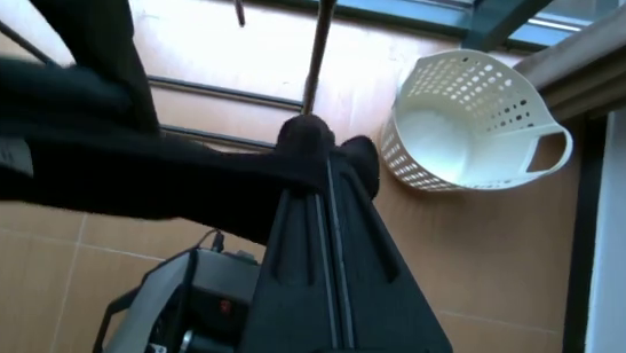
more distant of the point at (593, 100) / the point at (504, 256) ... the point at (504, 256)
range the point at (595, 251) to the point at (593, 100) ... 1.6 ft
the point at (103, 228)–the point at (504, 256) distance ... 4.4 ft
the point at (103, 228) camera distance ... 3.9 ft
